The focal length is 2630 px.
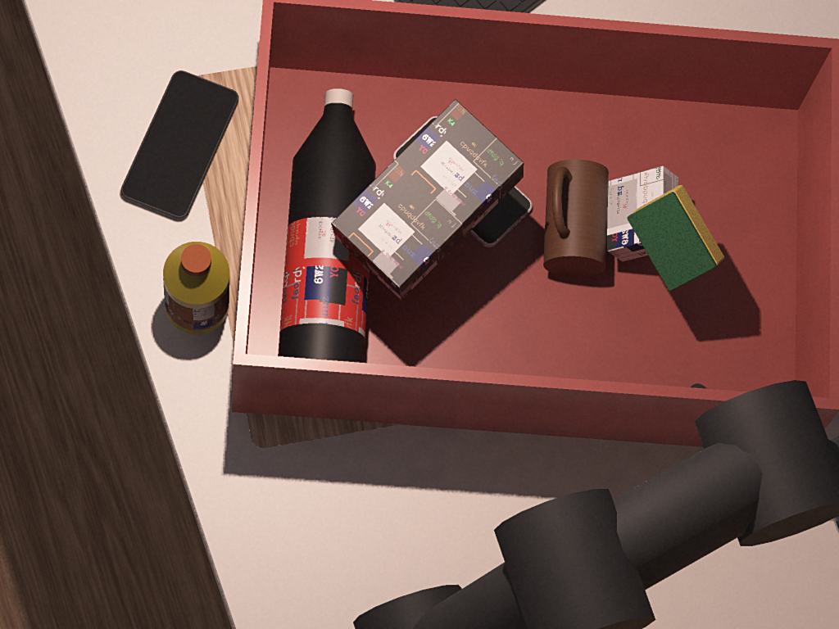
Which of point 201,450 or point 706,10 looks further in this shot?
point 706,10

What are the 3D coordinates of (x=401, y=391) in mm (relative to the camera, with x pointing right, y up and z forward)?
(-18, -77, 2626)

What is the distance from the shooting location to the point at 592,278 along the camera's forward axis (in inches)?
110.27

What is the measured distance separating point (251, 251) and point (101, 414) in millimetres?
1134

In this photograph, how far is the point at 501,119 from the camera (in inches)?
112.22

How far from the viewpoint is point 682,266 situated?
2.69 m

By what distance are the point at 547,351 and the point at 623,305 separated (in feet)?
0.32

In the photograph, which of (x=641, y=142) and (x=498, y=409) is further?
(x=641, y=142)

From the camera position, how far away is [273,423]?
272.6 cm

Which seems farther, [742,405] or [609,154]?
[609,154]

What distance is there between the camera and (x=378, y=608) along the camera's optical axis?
2474mm

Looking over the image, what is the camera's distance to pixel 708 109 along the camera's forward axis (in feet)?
9.42

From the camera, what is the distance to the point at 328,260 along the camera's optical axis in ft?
8.83

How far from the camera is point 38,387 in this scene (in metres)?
3.69

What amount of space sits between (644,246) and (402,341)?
27.5 centimetres

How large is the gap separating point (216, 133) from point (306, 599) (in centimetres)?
51.3

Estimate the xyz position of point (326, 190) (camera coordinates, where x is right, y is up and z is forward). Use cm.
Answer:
(-9.6, 12.8, 271.6)
